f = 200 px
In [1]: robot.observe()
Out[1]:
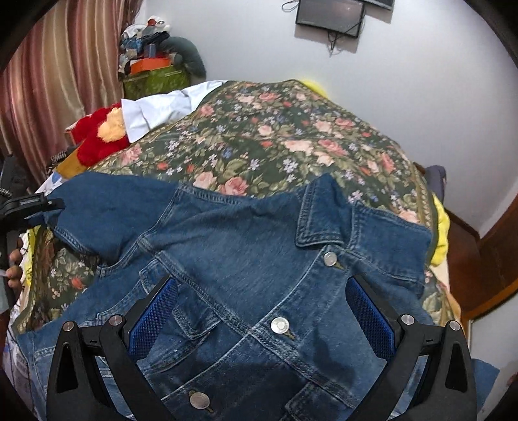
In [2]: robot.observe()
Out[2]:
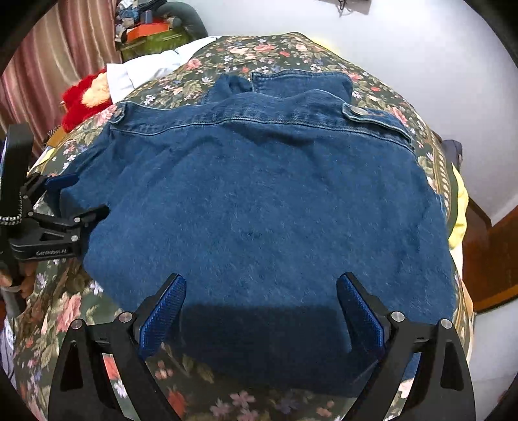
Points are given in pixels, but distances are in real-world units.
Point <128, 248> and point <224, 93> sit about 0.211m from each other.
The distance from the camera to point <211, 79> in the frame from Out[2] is 0.374m.
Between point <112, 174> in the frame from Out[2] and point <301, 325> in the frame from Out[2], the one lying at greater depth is point <112, 174> in the frame from Out[2].
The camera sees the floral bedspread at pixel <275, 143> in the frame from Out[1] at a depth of 0.343m.
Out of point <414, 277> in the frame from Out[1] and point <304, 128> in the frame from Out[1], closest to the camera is point <414, 277> in the frame from Out[1].
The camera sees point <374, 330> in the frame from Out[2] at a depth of 0.062m.
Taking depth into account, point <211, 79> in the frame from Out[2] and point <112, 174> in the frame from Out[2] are 0.327m apart.
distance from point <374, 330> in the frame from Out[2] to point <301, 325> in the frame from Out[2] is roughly 0.050m
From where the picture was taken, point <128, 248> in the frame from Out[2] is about 0.134m away.
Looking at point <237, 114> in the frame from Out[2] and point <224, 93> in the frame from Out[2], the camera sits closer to point <237, 114> in the frame from Out[2].
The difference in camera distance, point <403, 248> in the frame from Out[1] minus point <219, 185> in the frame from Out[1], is -0.138m.
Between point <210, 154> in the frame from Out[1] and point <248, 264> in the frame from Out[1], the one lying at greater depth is point <210, 154> in the frame from Out[1].
